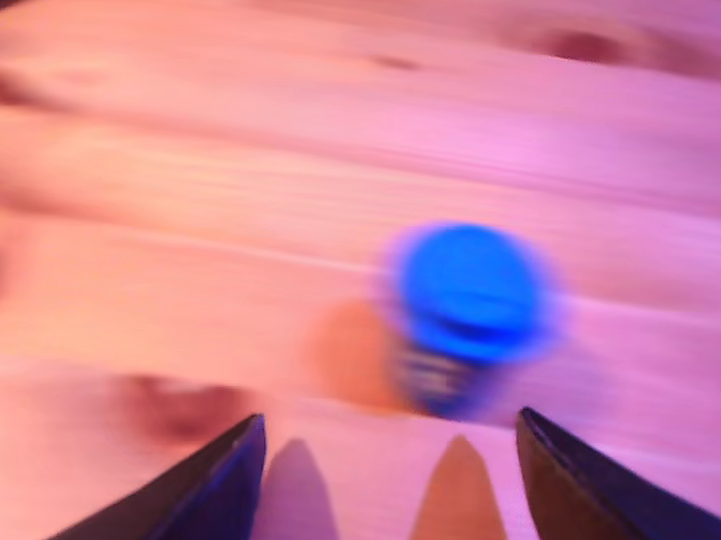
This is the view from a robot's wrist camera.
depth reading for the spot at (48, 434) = 13.6 centimetres
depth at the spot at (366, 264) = 17.8 centimetres
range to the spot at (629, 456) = 14.6 centimetres
